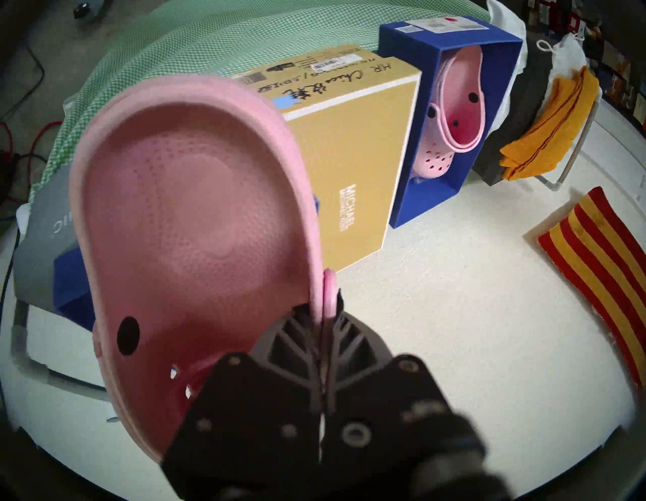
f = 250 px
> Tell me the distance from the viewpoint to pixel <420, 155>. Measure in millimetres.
381 millimetres
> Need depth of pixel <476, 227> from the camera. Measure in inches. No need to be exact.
20 inches
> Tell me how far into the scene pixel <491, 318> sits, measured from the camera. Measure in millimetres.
393 millimetres
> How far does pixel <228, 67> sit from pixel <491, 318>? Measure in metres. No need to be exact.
0.58 metres
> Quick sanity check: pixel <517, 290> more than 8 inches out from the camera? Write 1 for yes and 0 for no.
1
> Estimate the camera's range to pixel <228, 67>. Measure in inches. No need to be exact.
13 inches
